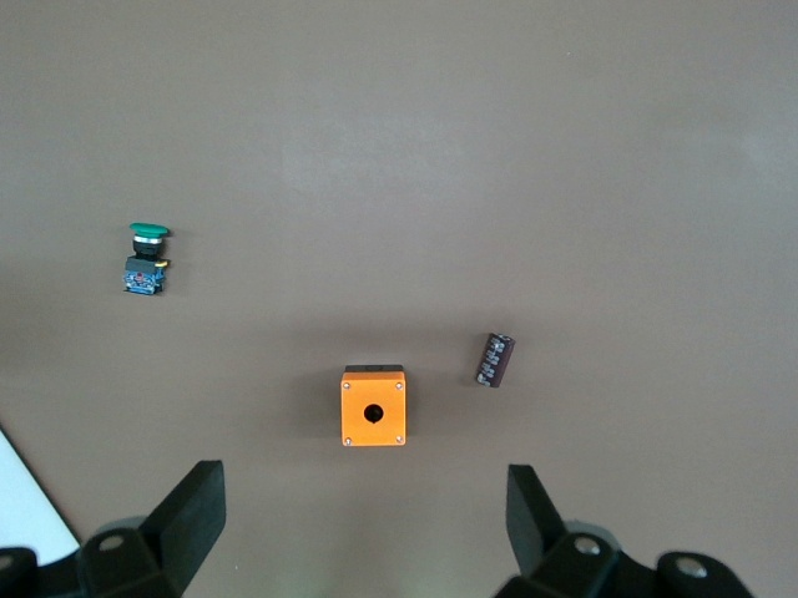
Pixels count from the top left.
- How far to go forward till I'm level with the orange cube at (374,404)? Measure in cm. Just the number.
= 37.1
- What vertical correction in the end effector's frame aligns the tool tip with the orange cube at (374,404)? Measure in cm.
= down 10.0
